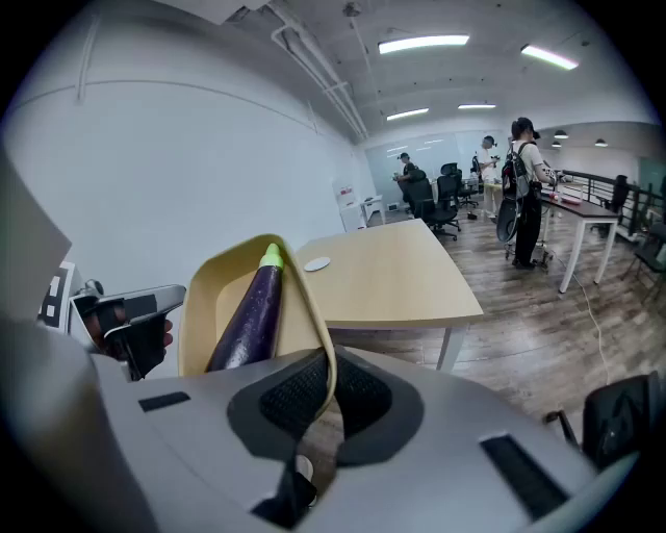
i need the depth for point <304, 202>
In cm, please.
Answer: 145.2 cm
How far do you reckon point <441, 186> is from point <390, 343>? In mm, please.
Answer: 2346 mm
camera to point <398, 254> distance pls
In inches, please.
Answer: 26.6 in
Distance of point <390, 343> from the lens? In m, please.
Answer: 1.035 m
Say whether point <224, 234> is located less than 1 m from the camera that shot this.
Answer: yes
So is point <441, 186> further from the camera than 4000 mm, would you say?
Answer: no
